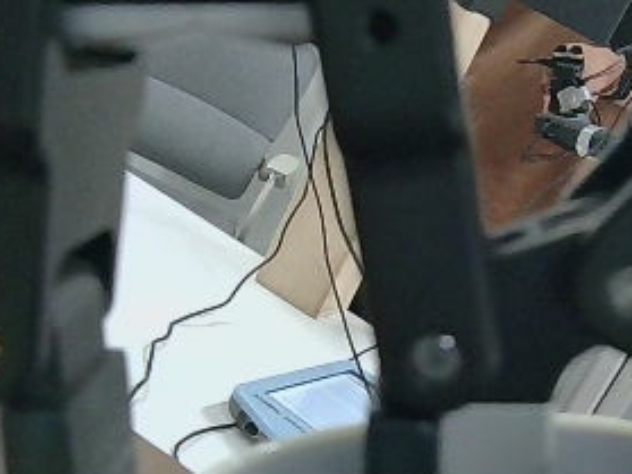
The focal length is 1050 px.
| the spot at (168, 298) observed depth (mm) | 1121 |
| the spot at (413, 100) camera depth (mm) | 95 |
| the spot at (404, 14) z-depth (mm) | 92 |
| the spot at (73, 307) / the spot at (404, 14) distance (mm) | 45 |
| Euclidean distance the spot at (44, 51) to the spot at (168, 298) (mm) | 1031 |
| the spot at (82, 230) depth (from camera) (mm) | 109 |
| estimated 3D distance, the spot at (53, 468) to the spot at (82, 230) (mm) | 26 |
